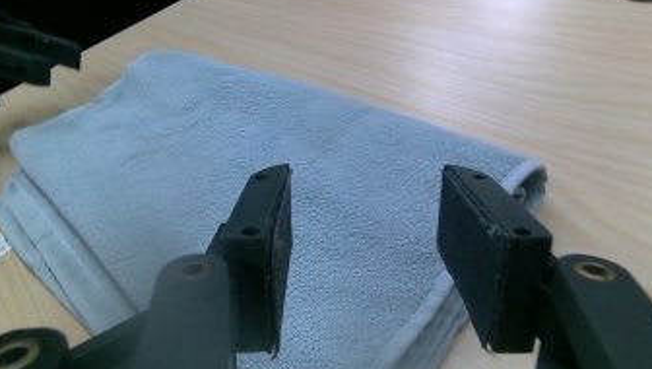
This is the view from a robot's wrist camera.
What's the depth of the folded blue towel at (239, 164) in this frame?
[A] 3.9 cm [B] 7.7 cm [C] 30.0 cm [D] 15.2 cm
C
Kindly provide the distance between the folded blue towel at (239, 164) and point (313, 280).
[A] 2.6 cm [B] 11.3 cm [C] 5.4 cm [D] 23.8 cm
B
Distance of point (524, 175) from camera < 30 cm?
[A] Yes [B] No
A
